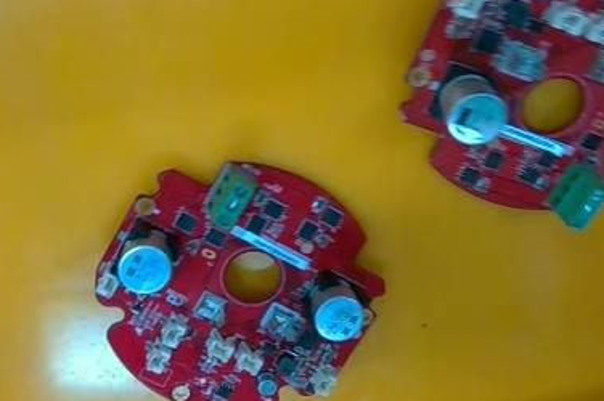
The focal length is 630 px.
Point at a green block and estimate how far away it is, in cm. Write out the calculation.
Pixel: (580, 193)
Endpoints: (561, 218), (596, 170)
Apparent span = √((596 − 561)² + (218 − 170)²) = 59 px
Actual span ≈ 1.8 cm
Distance from the camera = focal length × actual span ÷ apparent span = 630 × 1.8 ÷ 59 = 19.2 cm
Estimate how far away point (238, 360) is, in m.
0.21
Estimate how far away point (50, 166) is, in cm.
19.7
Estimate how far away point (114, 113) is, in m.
0.19
